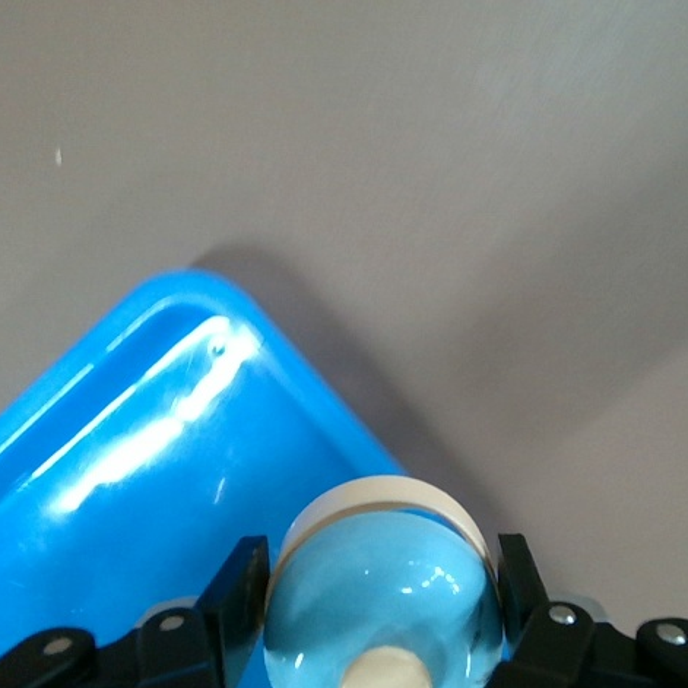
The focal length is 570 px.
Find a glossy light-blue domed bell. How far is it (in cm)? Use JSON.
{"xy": [381, 583], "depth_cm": 12.6}
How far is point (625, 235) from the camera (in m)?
0.248
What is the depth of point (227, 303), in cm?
23.0
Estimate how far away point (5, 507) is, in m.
0.281
